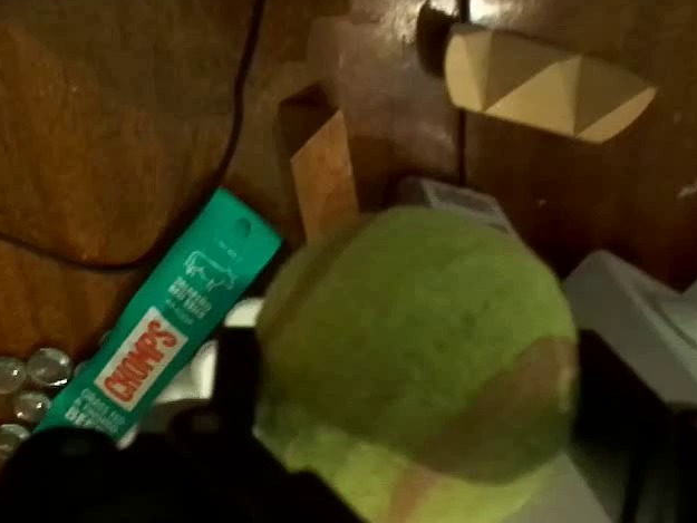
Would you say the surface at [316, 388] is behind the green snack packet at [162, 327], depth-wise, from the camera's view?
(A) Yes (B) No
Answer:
(B)
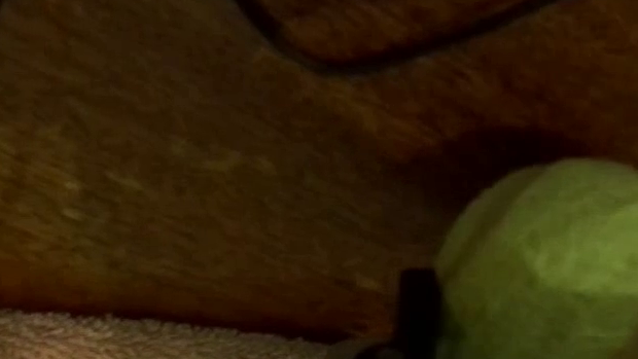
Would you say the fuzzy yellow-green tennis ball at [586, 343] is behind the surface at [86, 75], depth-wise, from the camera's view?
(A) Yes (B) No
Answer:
(B)
